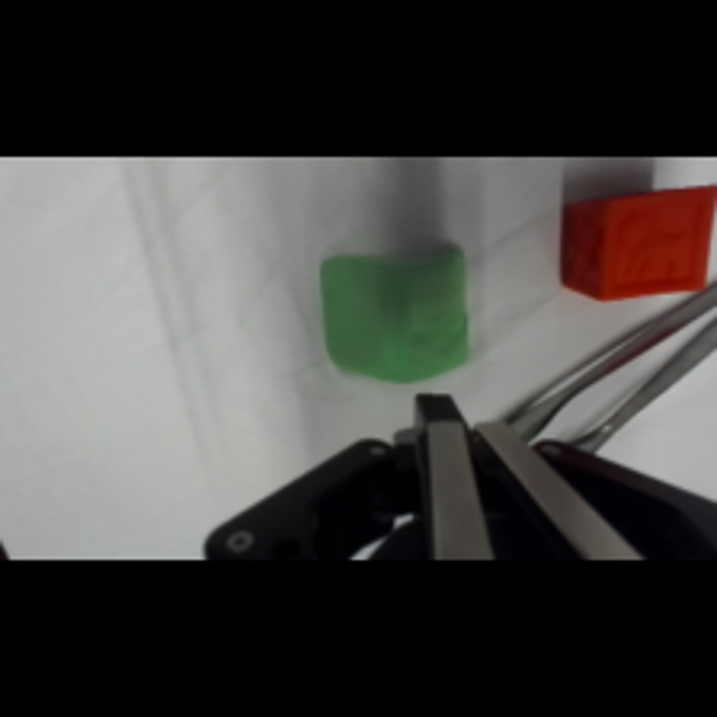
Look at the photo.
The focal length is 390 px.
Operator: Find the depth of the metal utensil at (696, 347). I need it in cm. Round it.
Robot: 27 cm
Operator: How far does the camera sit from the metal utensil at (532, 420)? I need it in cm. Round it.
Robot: 28 cm
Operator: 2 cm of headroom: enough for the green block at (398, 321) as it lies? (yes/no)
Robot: No
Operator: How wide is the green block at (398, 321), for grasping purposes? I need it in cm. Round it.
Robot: 9 cm
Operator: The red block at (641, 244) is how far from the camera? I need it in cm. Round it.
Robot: 21 cm
